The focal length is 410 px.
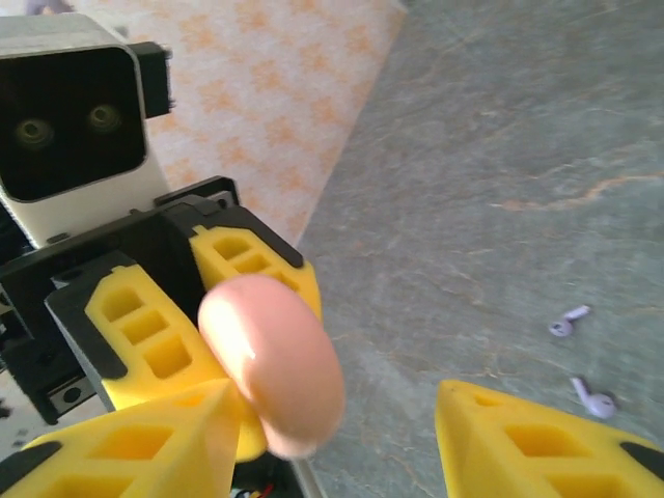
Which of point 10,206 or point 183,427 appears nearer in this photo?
point 183,427

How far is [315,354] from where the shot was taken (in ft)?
0.310

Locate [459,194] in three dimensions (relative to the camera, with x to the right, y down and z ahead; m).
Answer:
(0.141, -0.059, 0.465)

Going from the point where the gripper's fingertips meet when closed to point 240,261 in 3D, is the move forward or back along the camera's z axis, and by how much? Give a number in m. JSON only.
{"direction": "forward", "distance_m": 0.039}

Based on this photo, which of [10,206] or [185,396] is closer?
[185,396]

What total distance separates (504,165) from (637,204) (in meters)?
0.138

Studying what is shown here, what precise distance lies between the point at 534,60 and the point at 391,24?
40.8cm

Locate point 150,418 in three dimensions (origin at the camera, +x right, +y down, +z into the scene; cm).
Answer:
(-3.3, 3.1, 7.1)

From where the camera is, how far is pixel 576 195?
353 millimetres

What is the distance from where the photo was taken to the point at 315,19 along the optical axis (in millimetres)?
703

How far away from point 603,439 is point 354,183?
605mm

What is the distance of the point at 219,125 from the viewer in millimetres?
696

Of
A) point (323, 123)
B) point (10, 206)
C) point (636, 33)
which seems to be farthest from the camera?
point (323, 123)

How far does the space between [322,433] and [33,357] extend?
0.341ft

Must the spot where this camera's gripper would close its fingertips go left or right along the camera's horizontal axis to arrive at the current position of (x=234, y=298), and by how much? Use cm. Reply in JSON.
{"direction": "left", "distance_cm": 2.5}

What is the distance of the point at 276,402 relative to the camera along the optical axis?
9.0 cm

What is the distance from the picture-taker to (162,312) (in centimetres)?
11.2

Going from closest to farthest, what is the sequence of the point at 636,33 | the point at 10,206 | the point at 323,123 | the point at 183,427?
the point at 183,427
the point at 10,206
the point at 636,33
the point at 323,123

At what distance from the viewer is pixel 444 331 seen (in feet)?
1.377

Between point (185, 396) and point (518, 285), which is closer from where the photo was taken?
point (185, 396)

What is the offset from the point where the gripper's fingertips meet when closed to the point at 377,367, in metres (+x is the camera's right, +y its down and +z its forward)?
(0.048, 0.110, 0.388)

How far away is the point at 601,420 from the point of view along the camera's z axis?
0.286 metres

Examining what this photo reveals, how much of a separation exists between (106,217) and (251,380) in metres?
0.096

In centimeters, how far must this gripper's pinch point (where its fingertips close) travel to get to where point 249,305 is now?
3.0

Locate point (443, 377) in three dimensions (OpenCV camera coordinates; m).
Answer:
(0.107, 0.131, 0.404)

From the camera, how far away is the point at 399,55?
0.669m

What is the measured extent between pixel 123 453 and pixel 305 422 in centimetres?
3.7
